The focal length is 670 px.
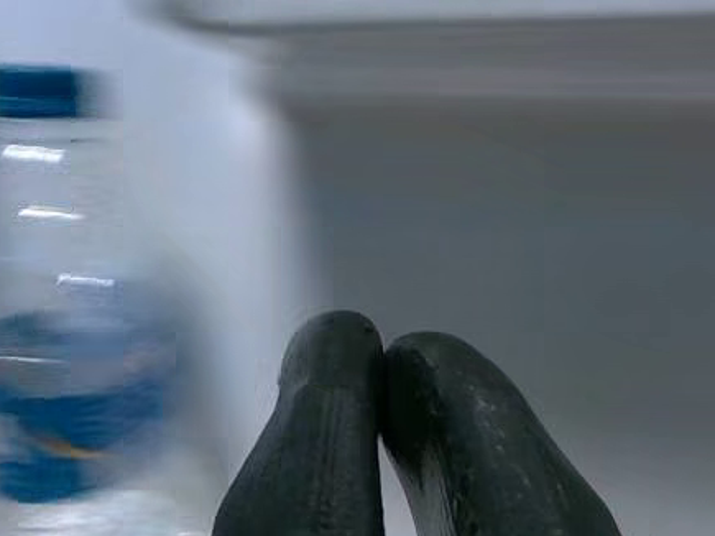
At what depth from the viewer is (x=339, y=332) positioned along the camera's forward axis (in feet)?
0.302

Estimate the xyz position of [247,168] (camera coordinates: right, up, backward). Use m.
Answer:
(-0.030, 0.026, -0.179)

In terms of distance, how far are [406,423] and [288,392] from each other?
0.015 m

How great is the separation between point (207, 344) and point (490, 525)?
14.1 cm

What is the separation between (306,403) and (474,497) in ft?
0.070

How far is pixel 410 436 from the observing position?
79 mm

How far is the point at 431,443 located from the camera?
0.072m

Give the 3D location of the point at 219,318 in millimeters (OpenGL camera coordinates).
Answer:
(-39, -14, -187)

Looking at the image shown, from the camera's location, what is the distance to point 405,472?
8.3 cm

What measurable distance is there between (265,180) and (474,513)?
131 mm

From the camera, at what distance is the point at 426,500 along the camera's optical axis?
71 millimetres

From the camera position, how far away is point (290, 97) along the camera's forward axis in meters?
0.167

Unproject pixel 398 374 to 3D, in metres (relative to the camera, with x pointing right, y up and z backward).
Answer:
(0.005, -0.014, -0.087)

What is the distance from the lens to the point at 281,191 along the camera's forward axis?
0.583ft

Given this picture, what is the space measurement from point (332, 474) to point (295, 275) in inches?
4.78

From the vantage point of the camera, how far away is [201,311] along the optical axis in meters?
0.188

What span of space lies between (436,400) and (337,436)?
0.52 inches

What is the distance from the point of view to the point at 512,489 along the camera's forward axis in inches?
2.41
